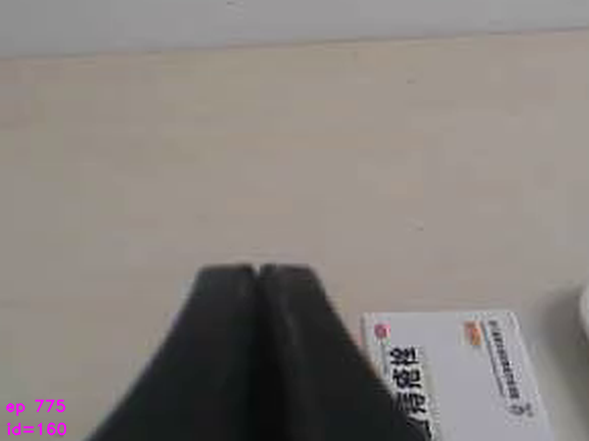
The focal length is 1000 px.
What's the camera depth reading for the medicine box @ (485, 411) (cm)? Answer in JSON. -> {"estimate_cm": 40.1}
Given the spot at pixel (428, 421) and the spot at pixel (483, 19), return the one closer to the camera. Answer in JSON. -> {"estimate": "spot at pixel (428, 421)"}
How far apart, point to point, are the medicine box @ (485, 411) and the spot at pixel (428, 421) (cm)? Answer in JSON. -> {"estimate_cm": 2.3}
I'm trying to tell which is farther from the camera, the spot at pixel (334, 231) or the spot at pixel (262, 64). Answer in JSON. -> {"estimate": "spot at pixel (262, 64)"}
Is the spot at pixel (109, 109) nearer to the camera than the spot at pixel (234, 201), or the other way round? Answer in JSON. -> {"estimate": "spot at pixel (234, 201)"}
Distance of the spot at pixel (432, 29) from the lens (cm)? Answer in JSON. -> {"estimate_cm": 67.9}
